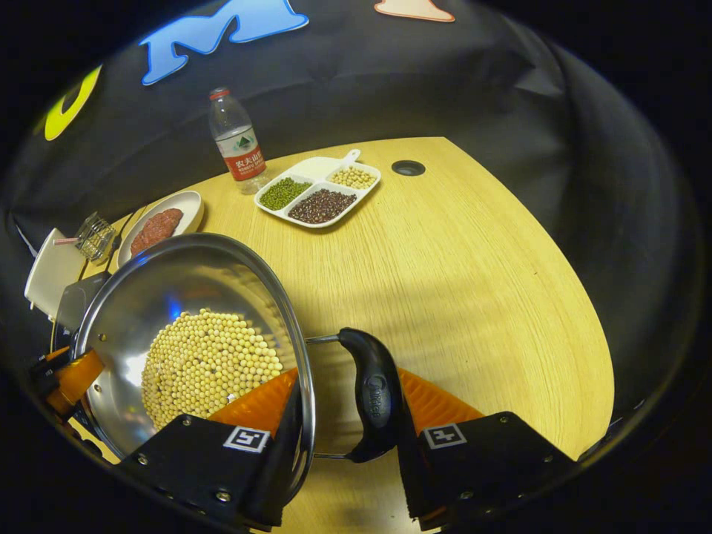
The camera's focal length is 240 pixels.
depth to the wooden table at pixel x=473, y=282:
0.217 metres
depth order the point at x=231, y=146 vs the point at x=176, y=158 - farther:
the point at x=176, y=158
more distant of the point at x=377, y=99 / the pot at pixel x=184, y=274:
the point at x=377, y=99
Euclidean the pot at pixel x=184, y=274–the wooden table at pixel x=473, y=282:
0.283 metres
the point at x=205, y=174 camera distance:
0.430 metres
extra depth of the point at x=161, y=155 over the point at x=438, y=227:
0.077 metres
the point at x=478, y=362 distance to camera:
0.168 metres
